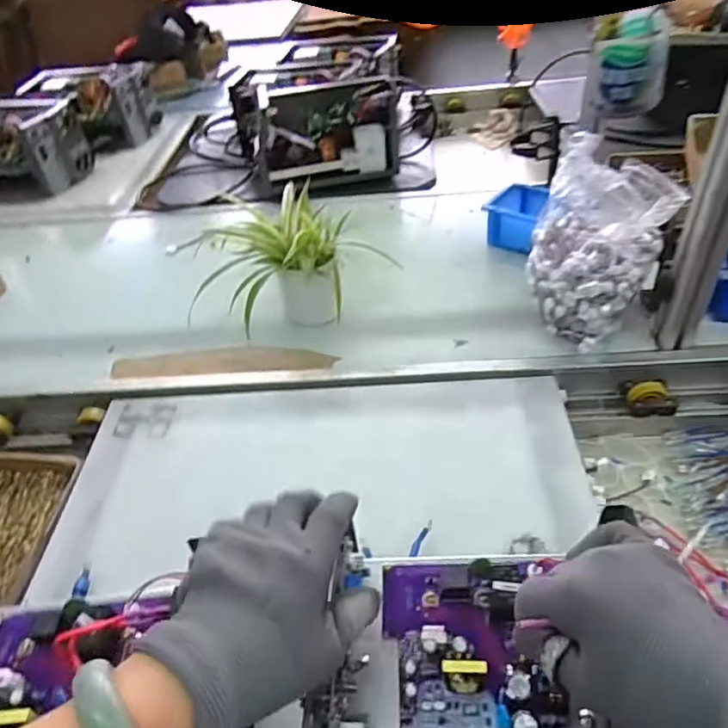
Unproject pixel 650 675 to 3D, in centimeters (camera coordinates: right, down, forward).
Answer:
(13.0, 14.2, 26.3)

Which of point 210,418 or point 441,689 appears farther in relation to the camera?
point 210,418

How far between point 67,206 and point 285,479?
0.98 m

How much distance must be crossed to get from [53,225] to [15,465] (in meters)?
0.68

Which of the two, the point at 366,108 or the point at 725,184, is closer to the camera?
the point at 725,184

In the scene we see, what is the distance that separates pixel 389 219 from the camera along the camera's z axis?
1.06 meters

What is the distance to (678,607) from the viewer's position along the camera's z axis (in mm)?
278

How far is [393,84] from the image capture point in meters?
1.10

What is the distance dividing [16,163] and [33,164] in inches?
3.72

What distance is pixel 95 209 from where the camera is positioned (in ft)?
4.31

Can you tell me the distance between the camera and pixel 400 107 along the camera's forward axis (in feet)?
4.88

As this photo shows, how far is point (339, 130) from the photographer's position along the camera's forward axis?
3.667 ft

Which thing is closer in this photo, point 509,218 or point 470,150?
point 509,218

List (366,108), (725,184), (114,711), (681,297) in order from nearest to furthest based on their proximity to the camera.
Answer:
(114,711)
(725,184)
(681,297)
(366,108)

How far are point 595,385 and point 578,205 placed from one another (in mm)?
238

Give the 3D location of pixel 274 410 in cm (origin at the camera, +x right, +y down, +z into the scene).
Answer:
(-11.5, 5.9, 73.5)

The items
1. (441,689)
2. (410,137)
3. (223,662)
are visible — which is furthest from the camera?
(410,137)

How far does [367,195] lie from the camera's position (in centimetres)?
117.8

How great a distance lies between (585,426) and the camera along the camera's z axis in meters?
0.73

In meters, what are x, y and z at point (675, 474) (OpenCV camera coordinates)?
(0.376, 0.133, 0.695)

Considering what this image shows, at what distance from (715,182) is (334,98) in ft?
2.45

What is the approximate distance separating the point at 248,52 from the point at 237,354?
1.62 metres

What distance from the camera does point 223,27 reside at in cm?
202.2
